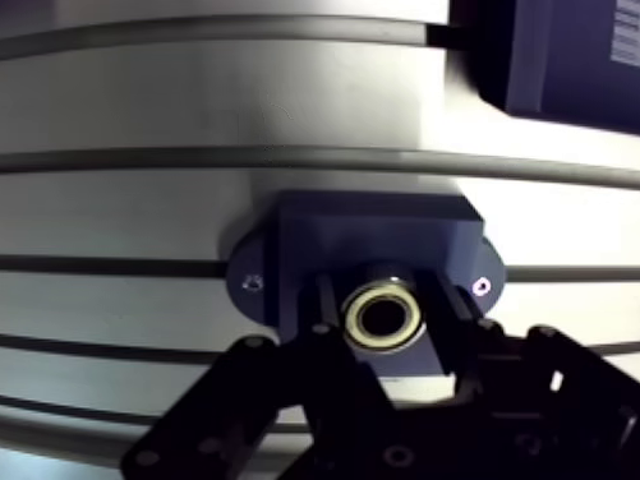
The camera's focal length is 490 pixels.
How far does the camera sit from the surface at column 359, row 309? 0.18m.
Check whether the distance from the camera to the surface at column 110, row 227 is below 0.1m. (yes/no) No.
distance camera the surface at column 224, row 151 0.19m.
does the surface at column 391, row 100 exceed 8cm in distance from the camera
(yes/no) Yes.
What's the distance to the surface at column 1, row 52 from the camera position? 0.16m.
